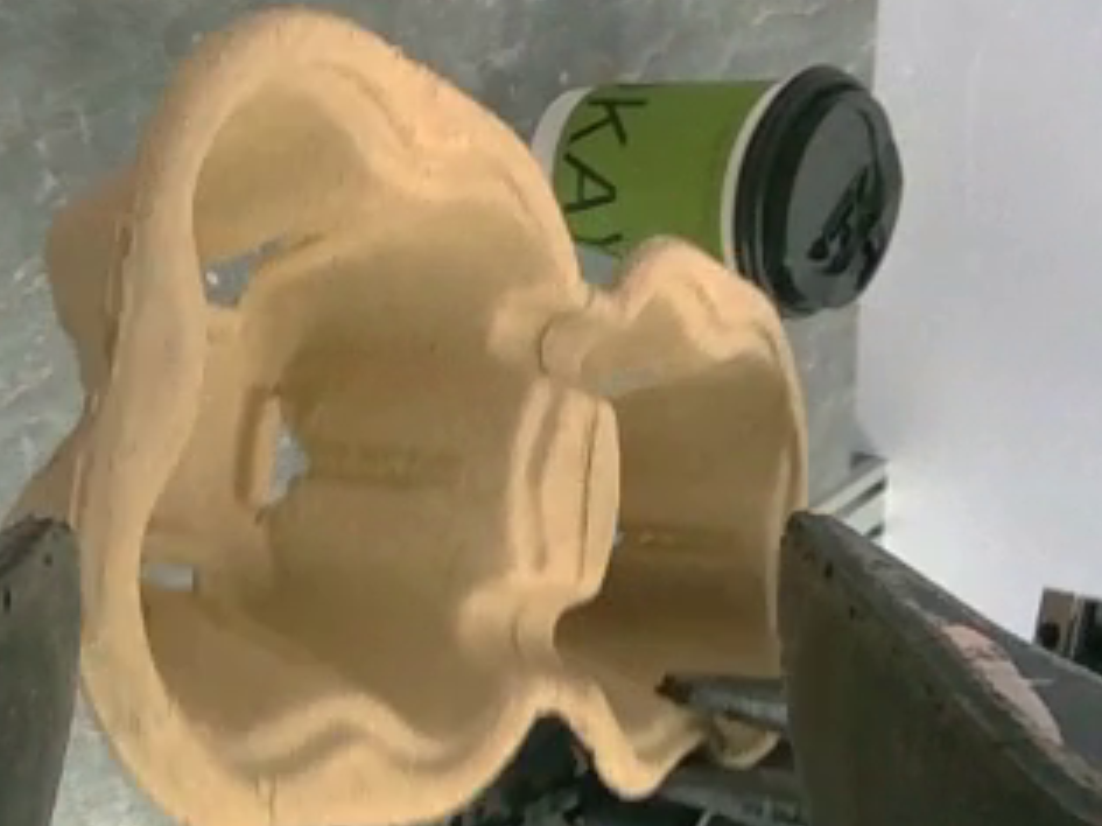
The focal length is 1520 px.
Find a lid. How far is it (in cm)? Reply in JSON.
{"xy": [823, 155], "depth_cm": 52.2}
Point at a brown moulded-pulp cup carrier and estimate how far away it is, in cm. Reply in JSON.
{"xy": [421, 481], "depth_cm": 24.3}
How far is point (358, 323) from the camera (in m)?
0.242
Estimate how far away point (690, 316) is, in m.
0.278
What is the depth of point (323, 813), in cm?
19.3
